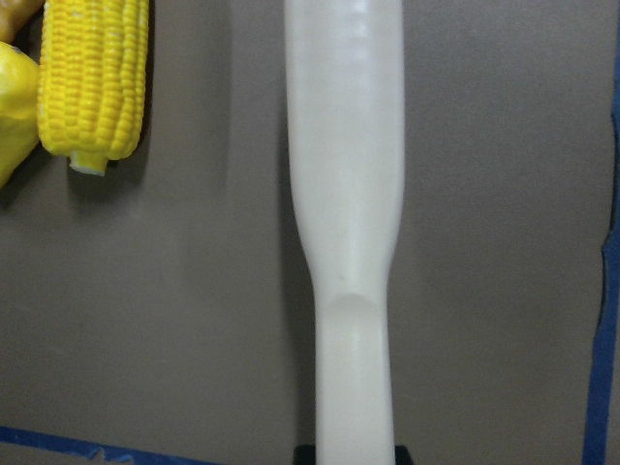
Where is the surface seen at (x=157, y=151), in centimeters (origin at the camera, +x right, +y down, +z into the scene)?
(-8.8, -4.6, 25.7)

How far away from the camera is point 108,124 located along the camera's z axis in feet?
0.725

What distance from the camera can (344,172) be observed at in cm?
13.8

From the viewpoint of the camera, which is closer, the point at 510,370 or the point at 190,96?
the point at 510,370

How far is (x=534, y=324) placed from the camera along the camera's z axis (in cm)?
22.4

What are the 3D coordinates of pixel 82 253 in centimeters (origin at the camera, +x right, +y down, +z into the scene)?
(-13.7, 1.3, 26.8)

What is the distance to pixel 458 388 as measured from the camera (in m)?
0.231

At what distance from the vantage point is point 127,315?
264 mm

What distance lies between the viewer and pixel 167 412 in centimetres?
26.0

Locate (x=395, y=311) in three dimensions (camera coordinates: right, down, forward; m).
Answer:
(0.044, 0.042, 0.236)

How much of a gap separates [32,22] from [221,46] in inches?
4.84

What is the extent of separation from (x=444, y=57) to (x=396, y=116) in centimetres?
10.6

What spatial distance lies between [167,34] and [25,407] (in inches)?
9.56

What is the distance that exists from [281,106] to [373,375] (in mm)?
161

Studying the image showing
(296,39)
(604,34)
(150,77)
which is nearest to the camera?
(296,39)

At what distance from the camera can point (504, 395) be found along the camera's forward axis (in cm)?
22.7

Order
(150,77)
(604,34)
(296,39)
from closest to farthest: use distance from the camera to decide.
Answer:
(296,39) < (604,34) < (150,77)

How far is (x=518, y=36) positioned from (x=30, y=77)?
0.251 meters

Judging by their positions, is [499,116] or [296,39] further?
[499,116]

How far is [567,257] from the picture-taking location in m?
0.220

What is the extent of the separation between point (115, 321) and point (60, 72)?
0.139 m

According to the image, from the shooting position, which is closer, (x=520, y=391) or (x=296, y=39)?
(x=296, y=39)

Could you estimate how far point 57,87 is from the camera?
215 millimetres
